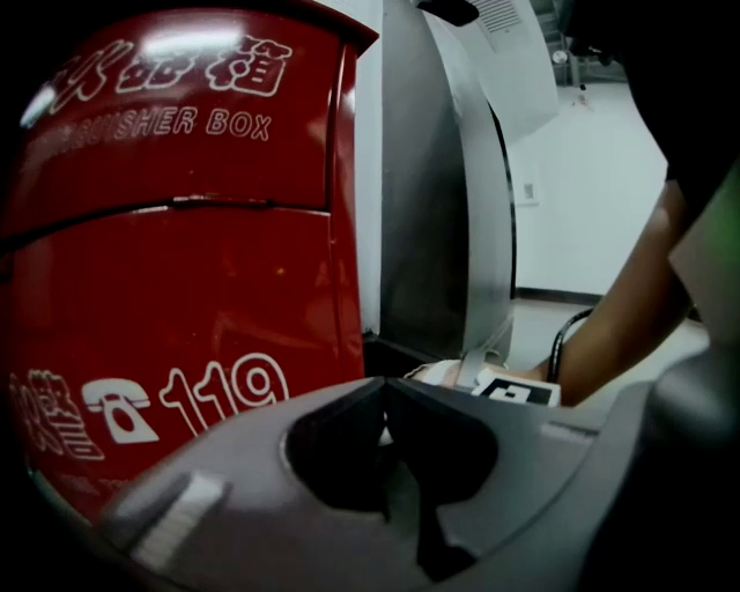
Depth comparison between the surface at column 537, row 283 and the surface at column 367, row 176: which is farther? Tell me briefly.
The surface at column 537, row 283, by depth.
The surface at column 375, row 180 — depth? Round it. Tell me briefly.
Around 36 cm.
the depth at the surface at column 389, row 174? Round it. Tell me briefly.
About 35 cm from the camera.
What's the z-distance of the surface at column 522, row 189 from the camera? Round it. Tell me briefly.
Somewhere near 178 cm.
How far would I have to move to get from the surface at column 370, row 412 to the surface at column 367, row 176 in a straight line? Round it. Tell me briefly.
About 43 cm, straight-line.
